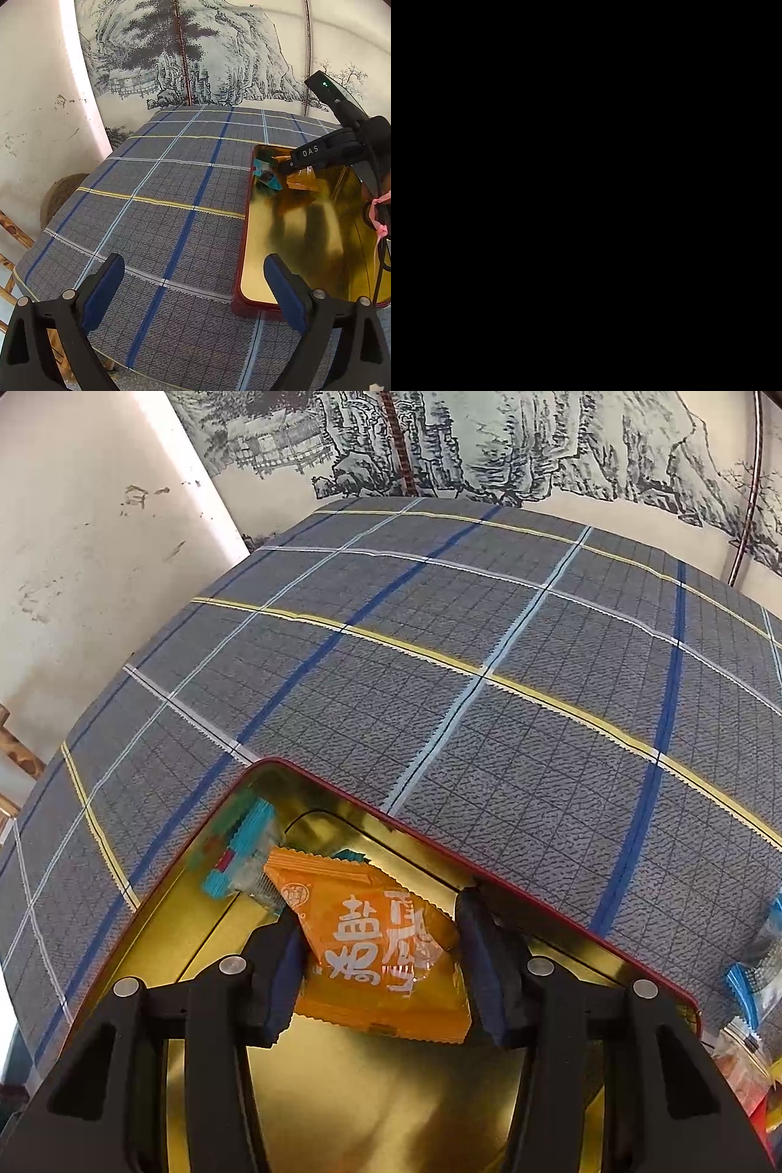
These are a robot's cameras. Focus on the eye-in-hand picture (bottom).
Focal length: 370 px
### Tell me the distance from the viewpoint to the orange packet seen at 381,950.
9.7 cm.

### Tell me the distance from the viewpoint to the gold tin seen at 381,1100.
10.5 cm.

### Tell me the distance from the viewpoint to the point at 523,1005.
6.6 cm.

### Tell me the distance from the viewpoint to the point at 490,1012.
7.1 cm.

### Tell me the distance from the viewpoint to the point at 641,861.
13.0 cm.

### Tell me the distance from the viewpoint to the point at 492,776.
16.5 cm.

